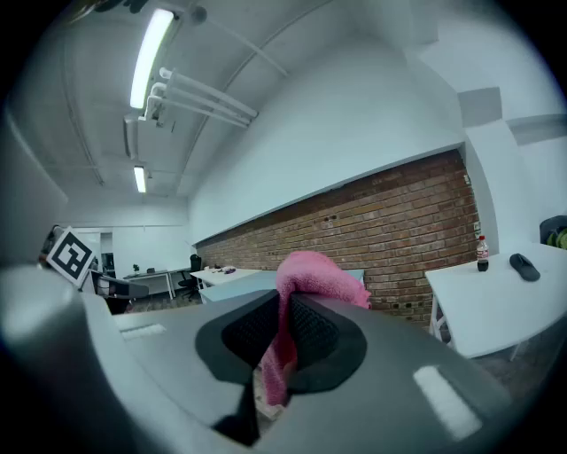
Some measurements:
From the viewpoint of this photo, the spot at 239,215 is 175.6 centimeters away.
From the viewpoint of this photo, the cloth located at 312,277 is 10.1 centimeters away.
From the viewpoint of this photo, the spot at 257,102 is 144.3 centimeters away.
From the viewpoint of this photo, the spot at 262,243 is 164.0 centimeters away.
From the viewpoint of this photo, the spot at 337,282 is 10.0 centimeters away.
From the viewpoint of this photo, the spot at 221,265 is 258.2 centimeters away.
